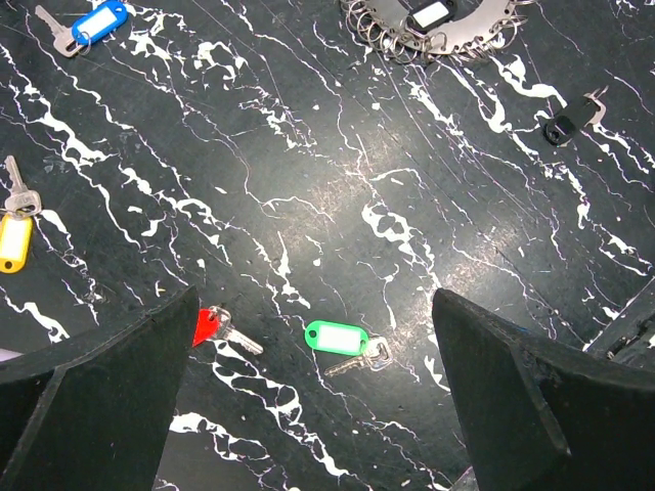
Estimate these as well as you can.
> If you traced a finger across the picture starting from its left side, would it hit the green-tagged key near x=323, y=337 after the blue key near x=103, y=19? Format: JSON
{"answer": "yes"}
> If a divider is placed between the green-tagged key near x=323, y=337 and the blue key near x=103, y=19, on which side of it in the image does the green-tagged key near x=323, y=337 end up, right or left? Format: JSON
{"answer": "right"}
